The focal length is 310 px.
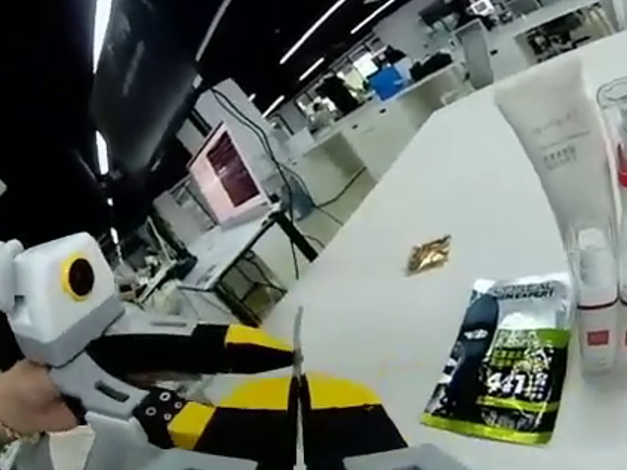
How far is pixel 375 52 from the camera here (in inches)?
198.86

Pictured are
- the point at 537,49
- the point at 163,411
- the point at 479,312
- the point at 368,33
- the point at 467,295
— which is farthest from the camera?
the point at 368,33

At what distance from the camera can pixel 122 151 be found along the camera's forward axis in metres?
0.852

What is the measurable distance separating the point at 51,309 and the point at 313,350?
1.146ft

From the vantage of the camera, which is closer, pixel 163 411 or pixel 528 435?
pixel 163 411

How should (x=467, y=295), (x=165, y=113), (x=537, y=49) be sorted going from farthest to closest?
(x=537, y=49)
(x=165, y=113)
(x=467, y=295)

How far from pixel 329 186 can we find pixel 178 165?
263.1cm

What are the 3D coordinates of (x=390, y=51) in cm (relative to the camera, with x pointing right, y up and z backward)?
(146.7, 341.5, -500.6)

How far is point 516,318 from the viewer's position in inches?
9.05

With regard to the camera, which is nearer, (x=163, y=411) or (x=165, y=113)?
(x=163, y=411)

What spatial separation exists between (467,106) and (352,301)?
792 millimetres

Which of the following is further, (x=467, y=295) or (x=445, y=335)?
(x=467, y=295)

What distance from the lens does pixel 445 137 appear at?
77.6cm

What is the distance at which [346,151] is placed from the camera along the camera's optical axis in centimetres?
397.7

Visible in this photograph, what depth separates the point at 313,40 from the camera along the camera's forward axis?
4956 millimetres

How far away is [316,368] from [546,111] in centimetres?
36.8

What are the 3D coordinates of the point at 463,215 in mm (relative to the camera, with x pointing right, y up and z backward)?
(224, 29, -432)

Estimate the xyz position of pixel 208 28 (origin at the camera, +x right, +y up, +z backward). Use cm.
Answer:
(-121.7, 245.5, -298.8)

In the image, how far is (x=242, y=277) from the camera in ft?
9.048

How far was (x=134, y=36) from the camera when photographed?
51.3 cm

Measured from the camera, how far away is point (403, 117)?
2.520 meters

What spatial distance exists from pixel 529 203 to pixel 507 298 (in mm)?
161

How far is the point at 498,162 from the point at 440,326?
34.3 cm
